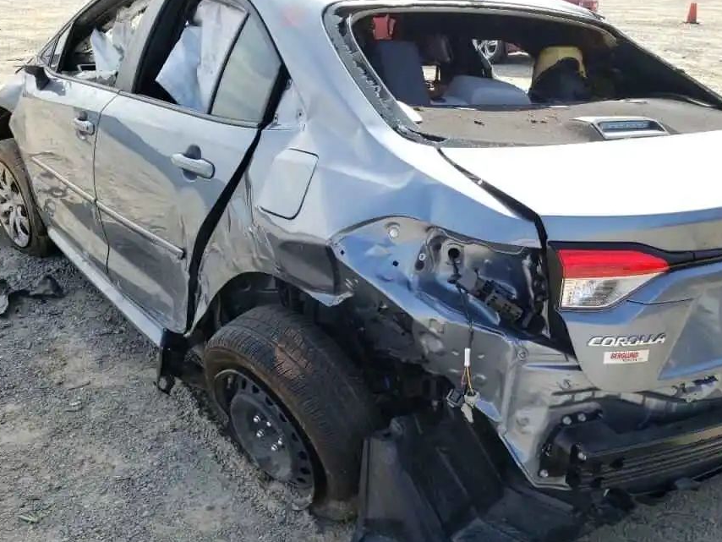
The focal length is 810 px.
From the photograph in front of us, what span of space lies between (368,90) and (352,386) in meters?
0.94

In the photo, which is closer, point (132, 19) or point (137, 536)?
point (137, 536)

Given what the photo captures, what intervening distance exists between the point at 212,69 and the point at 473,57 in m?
1.50

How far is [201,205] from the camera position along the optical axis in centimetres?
297

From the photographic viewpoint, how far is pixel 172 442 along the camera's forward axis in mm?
3366

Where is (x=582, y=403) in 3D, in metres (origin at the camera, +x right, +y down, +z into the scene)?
(0.59, 0.36, 2.11)

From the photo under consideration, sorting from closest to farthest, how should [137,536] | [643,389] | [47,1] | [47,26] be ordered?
[643,389]
[137,536]
[47,26]
[47,1]

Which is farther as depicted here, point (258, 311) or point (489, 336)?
point (258, 311)

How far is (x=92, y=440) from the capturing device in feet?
11.1

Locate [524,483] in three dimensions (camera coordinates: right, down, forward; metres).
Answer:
(0.49, 0.64, 2.37)

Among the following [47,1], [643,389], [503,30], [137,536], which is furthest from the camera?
[47,1]

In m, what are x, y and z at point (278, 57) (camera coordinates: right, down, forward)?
(-0.28, -0.73, 2.81)

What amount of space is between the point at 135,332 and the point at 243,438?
4.86 ft

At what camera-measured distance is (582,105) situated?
3122 mm

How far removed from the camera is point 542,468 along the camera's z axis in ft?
7.05

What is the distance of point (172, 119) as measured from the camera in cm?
320

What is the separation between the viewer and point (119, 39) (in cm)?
400

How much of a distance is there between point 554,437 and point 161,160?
6.15 feet

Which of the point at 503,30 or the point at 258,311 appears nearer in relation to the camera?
the point at 258,311

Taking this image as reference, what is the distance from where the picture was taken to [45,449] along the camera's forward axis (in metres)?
3.32

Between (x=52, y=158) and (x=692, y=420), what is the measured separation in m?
3.40

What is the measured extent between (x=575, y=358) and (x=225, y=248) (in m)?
1.38

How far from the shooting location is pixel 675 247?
203cm
